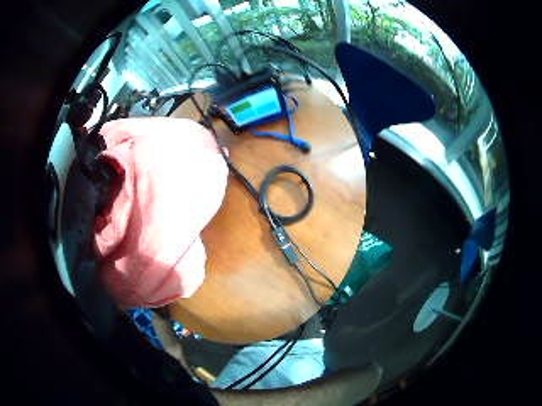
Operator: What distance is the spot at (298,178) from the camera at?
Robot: 23.3 centimetres.
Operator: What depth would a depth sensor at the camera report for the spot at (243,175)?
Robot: 26.3 centimetres.
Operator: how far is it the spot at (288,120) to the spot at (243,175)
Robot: 15.8 centimetres.
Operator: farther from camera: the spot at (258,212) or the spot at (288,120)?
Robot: The spot at (288,120).
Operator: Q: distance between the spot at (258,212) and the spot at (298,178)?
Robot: 9.4 centimetres.
